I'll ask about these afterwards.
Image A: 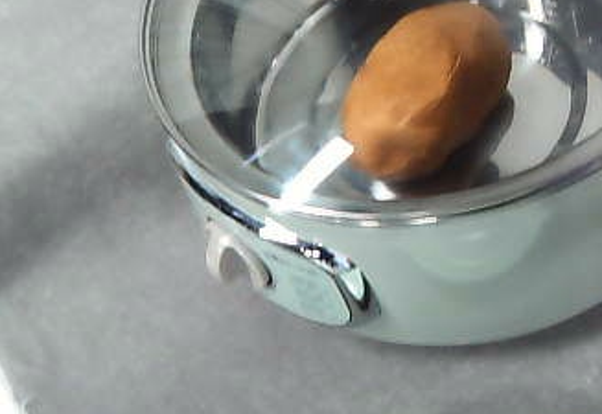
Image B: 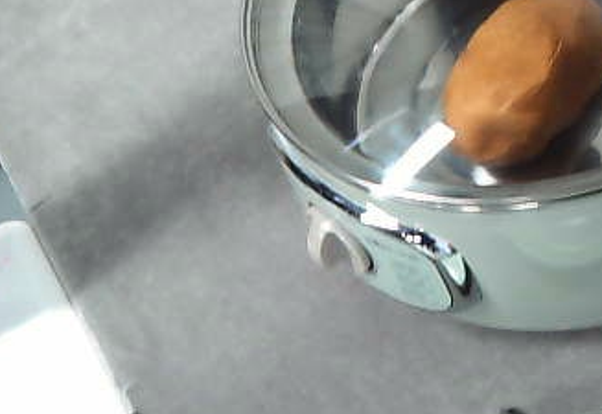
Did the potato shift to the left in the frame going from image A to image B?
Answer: no
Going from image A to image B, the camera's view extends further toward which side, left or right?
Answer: left
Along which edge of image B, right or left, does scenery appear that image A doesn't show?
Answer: left
